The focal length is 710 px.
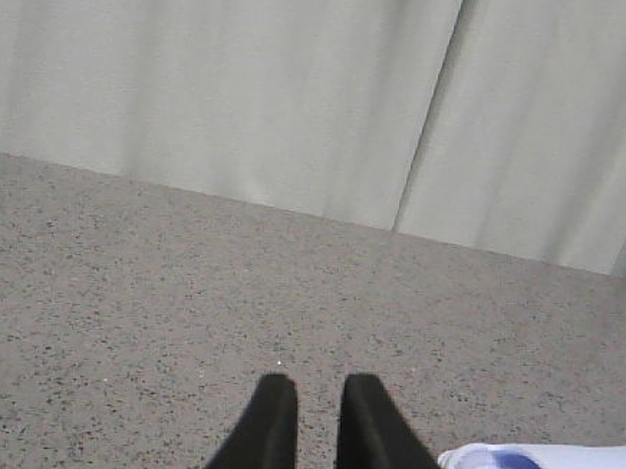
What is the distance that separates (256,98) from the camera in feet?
2.01

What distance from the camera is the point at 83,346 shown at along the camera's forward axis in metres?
0.38

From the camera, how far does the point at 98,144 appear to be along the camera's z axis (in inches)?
23.31

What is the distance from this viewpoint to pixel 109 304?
0.42 m

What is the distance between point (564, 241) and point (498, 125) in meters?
0.16

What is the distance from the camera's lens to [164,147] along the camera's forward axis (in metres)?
0.62

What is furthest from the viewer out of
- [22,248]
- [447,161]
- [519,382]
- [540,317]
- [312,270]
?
[447,161]

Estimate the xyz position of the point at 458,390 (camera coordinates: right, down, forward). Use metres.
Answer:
(0.092, 0.099, 0.450)

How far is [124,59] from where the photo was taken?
569mm

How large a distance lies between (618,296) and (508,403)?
30.8cm

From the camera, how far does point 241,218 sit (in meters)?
0.60

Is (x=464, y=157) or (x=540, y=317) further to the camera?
(x=464, y=157)

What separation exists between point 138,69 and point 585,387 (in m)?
0.42

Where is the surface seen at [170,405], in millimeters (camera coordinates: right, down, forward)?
(-71, 85, 356)

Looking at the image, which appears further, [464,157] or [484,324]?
[464,157]

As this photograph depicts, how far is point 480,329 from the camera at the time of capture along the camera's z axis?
21.34 inches

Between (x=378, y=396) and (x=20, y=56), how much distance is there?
522 mm

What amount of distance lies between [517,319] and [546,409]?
0.13 meters

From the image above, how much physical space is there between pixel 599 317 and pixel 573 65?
24.1cm

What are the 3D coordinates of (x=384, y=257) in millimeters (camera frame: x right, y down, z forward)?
(62, 20, 615)

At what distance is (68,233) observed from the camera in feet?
1.59

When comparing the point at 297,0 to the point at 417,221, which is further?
the point at 417,221

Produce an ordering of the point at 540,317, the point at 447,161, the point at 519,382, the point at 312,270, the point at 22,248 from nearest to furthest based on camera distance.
the point at 22,248 → the point at 519,382 → the point at 312,270 → the point at 540,317 → the point at 447,161
